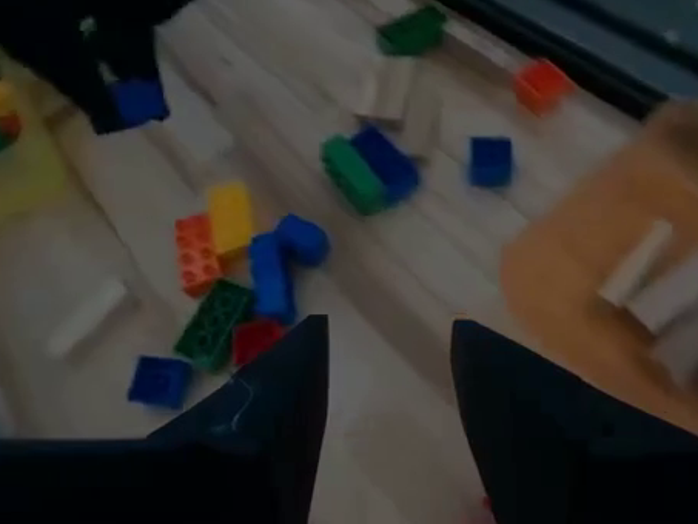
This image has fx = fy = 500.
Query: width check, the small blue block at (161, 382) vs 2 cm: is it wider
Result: Yes
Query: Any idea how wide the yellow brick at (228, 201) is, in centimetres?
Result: 3.3 cm
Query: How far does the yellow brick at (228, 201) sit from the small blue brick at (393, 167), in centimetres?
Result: 13.7 cm
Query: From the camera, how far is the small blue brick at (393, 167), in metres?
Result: 0.392 m
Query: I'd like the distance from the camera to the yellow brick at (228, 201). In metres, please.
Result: 0.410 m
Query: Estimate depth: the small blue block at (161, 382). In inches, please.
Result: 13.5 in
